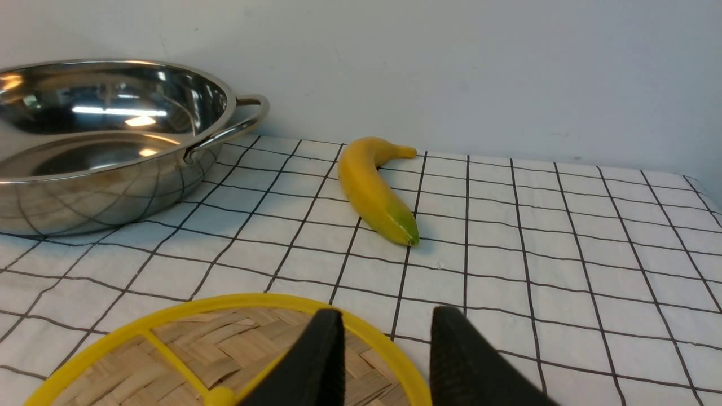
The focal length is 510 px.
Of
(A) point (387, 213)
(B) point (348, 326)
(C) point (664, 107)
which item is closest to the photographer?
(B) point (348, 326)

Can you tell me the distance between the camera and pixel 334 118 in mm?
592

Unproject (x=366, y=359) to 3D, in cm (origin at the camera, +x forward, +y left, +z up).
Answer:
(31.4, 0.3, -9.0)

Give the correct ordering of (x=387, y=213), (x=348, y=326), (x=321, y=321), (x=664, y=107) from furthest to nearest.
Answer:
1. (x=664, y=107)
2. (x=387, y=213)
3. (x=348, y=326)
4. (x=321, y=321)

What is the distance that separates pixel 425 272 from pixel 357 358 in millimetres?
120

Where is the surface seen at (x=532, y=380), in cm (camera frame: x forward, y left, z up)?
(32.7, -10.2, -10.7)

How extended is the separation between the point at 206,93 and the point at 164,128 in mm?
78

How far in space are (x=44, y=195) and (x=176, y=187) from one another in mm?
103

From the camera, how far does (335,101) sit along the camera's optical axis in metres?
0.580

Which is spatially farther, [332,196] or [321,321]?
[332,196]

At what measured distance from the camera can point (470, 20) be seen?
0.514m

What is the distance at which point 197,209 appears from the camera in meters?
0.477

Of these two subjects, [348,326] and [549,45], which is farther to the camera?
[549,45]

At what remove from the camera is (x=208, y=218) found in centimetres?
46.5

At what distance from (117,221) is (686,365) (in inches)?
17.49

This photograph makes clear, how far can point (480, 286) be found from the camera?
40.3 cm

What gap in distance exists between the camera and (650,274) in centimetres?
42.2

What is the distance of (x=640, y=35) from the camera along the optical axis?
506mm

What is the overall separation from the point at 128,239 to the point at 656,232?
0.472m

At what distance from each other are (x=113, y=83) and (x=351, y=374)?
17.51 inches

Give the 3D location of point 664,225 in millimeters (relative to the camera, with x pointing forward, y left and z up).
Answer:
(489, -278, -12)

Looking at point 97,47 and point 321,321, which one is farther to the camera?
point 97,47

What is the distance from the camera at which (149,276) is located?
39.6cm
